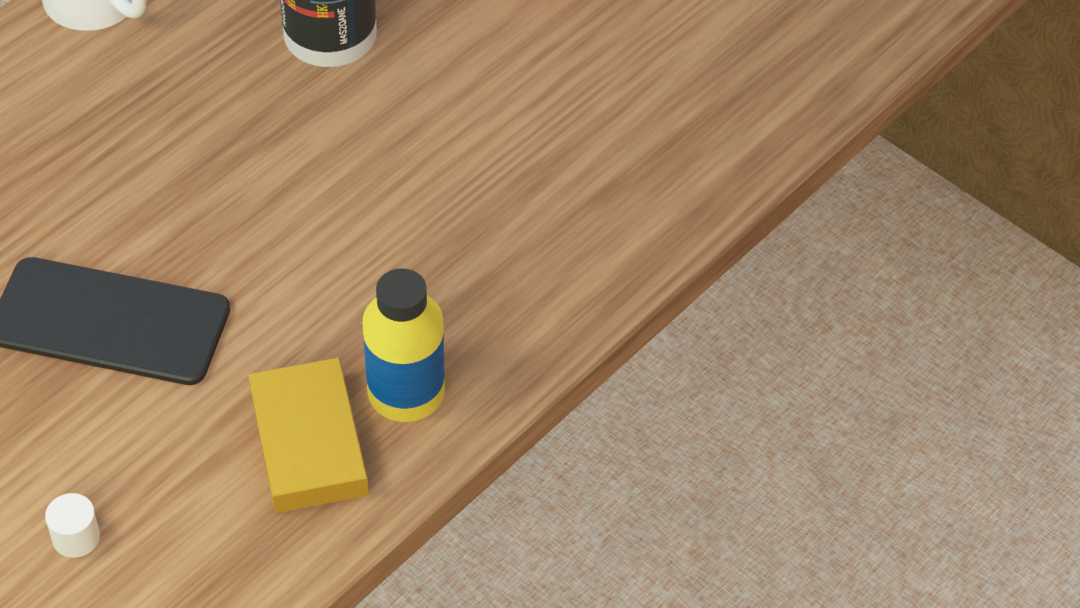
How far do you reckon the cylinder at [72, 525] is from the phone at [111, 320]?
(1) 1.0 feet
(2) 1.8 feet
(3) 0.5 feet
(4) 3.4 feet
3

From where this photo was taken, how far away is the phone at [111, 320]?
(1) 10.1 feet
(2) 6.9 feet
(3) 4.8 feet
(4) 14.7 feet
3

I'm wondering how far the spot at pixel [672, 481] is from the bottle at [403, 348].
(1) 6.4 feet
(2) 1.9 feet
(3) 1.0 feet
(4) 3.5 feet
4

